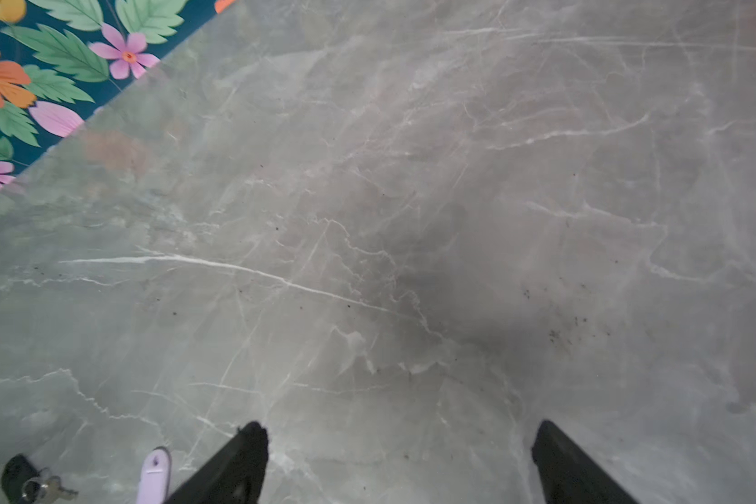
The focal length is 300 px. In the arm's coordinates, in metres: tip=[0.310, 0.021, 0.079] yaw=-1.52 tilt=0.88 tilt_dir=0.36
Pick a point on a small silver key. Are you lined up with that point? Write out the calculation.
Small silver key: pixel (52, 491)
Spot straight below the gripper: (442, 414)
Error right in the image: about -0.281 m
Error up in the image: about -0.051 m
Image right, in the arm's axes = (cos(yaw), sin(yaw)) = (cos(-1.52), sin(-1.52)) = (0.051, -0.999)
Image up, in the arm's axes = (-sin(yaw), cos(yaw)) = (0.999, 0.051)
Move = error right * image right + error up * image up = -0.281 * (0.051, -0.999) + (-0.051) * (0.999, 0.051) = (-0.065, 0.278) m
Goal = tip + move = (0.310, 0.021) + (-0.065, 0.278) = (0.245, 0.299) m
Distance to move = sqrt((-0.065)^2 + 0.278^2) = 0.285 m
Lined up (within 0.02 m)? 0.285 >= 0.02, so no
